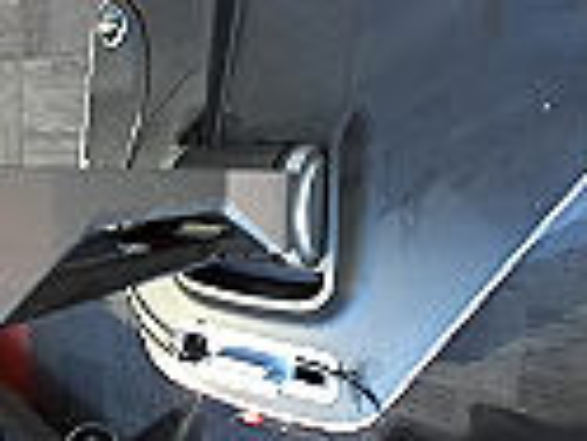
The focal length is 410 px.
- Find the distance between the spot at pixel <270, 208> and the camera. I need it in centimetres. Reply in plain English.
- Measured from the camera, the spot at pixel <270, 208> is 36 centimetres away.
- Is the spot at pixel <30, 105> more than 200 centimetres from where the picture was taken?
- no
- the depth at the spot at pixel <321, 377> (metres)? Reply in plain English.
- The range from the camera to the spot at pixel <321, 377> is 0.46 metres.
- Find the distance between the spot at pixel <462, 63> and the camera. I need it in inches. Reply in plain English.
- The range from the camera to the spot at pixel <462, 63> is 16 inches.
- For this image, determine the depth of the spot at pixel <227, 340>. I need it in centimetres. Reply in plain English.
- The spot at pixel <227, 340> lies at roughly 50 centimetres from the camera.
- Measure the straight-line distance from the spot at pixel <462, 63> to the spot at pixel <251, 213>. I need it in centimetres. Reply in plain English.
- The segment joining the spot at pixel <462, 63> and the spot at pixel <251, 213> has a length of 26 centimetres.
